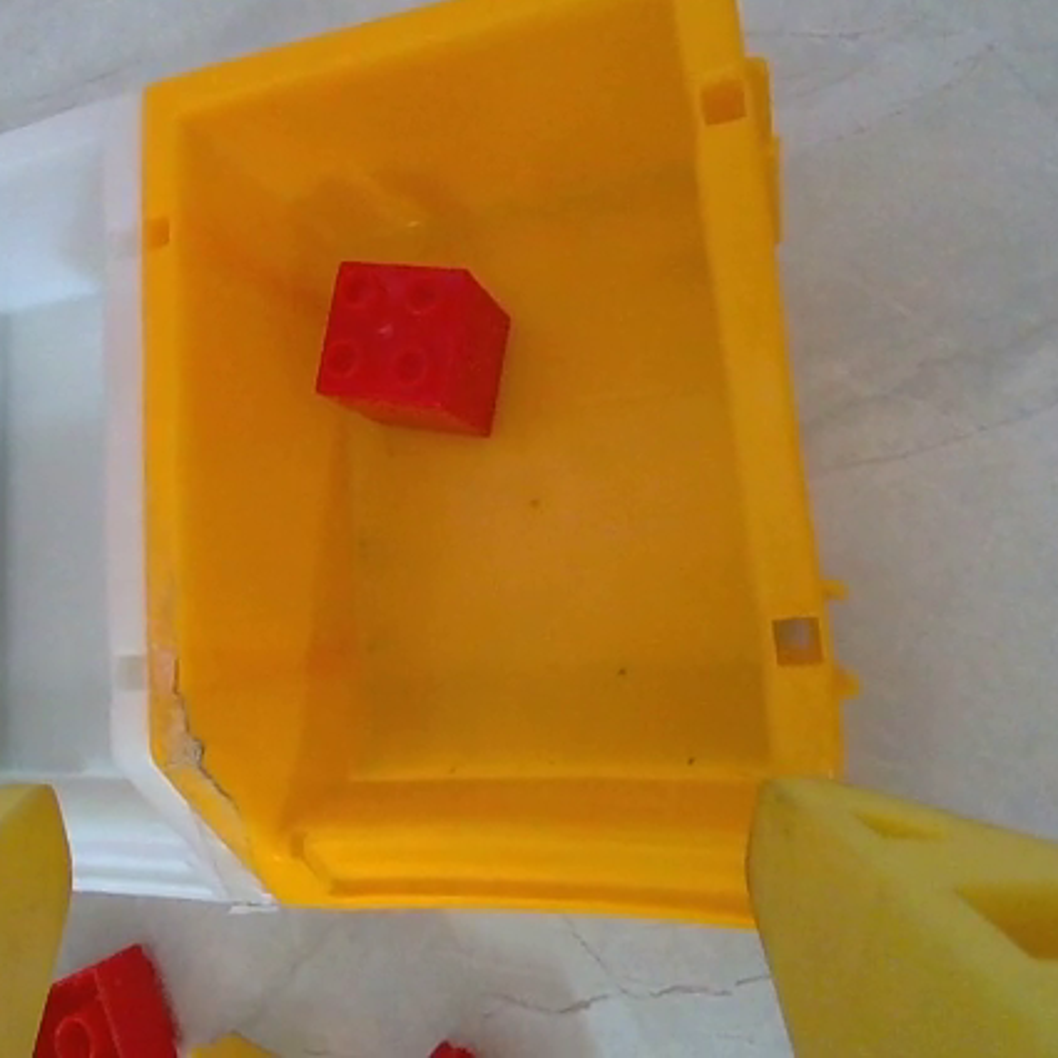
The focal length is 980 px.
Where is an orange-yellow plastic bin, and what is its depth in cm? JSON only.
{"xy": [509, 670], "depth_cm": 24.0}
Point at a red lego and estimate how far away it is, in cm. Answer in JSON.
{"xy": [414, 342], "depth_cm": 22.0}
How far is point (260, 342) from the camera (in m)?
0.232
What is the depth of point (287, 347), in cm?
24.5
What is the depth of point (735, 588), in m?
0.222
